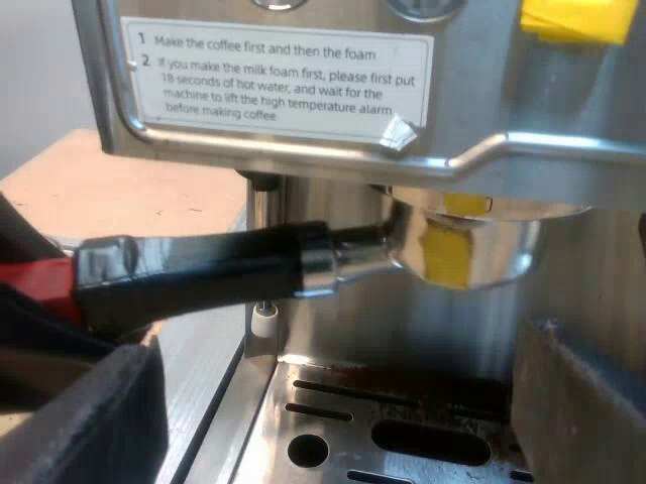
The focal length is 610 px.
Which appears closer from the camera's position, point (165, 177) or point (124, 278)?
point (124, 278)

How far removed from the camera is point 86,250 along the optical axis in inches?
7.97

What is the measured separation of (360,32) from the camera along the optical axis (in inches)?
5.41

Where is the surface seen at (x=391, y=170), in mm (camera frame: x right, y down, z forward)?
(15, -20, 153)

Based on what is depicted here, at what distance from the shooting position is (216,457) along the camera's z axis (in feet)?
0.95

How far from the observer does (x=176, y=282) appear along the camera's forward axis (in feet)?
0.65

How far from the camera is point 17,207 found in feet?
1.86

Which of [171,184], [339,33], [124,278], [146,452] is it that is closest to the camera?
[146,452]

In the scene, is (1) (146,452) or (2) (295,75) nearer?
(1) (146,452)

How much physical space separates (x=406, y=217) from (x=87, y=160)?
540 millimetres

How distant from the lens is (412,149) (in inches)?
5.87

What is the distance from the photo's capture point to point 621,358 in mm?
301

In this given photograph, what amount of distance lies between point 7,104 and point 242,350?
0.58 metres

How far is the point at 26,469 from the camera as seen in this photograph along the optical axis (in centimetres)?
7.1

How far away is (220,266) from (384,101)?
0.09 m

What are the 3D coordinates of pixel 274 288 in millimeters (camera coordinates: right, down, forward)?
(-20, 12, 210)

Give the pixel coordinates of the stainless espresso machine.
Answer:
(303, 131)

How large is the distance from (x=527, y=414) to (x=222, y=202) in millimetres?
516
